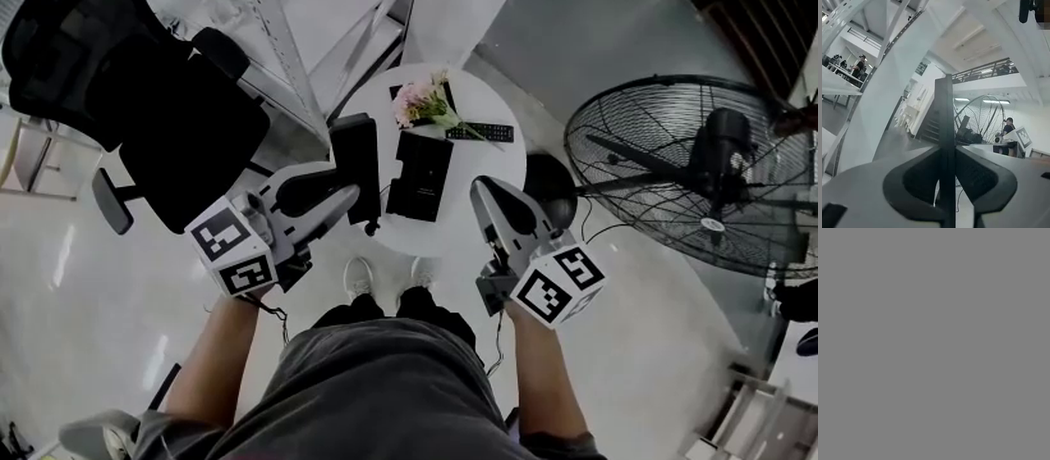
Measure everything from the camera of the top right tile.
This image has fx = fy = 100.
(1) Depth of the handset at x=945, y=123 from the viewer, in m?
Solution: 0.109 m
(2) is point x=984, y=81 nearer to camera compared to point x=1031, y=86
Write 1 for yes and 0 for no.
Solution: 0
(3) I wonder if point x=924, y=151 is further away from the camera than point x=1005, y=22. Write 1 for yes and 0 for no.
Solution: 0
